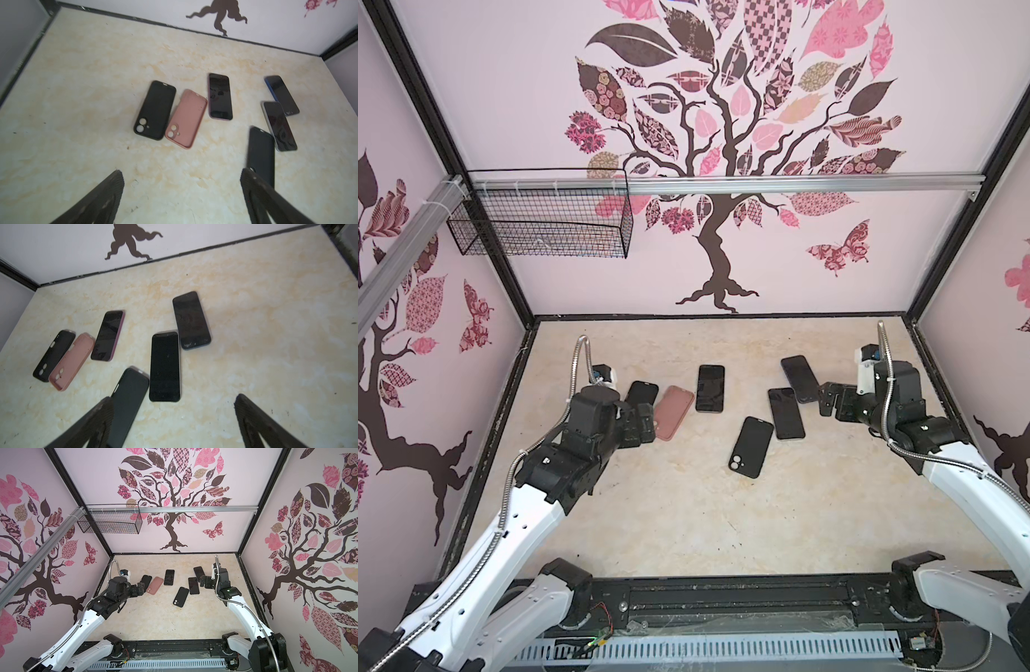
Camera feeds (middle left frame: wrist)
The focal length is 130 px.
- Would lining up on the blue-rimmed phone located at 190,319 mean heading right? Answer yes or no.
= Yes
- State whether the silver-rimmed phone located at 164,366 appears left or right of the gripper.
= left
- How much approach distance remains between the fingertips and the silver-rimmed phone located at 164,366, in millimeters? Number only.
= 161
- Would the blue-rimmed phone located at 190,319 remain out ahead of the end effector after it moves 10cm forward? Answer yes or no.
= Yes
